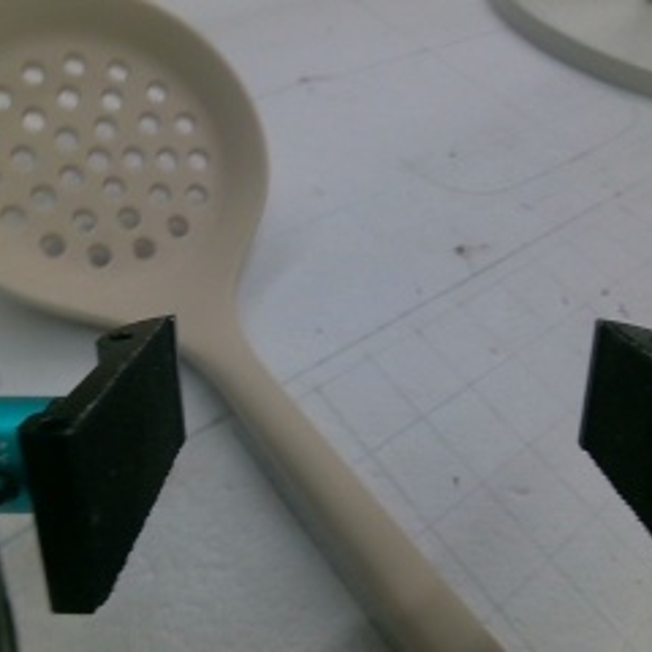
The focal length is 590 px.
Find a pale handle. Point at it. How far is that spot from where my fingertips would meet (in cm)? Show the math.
Where the fingertips would meet: pixel (376, 365), depth ≈ 11.4 cm
Pale handle: pixel (425, 618), depth ≈ 13.3 cm
Ahead = object depth - fingertip depth = 13.3 - 11.4 = 1.9 cm
Right of the fingertips ≈ 1.3 cm
Down from the fingertips ≈ 5.9 cm
Total distance = √(ahead² + right² + down²) = √(1.9² + 1.3² + 5.9²) = 6.3 cm
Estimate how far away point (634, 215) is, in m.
0.241
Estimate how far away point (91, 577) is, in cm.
7.1
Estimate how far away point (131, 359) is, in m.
0.085
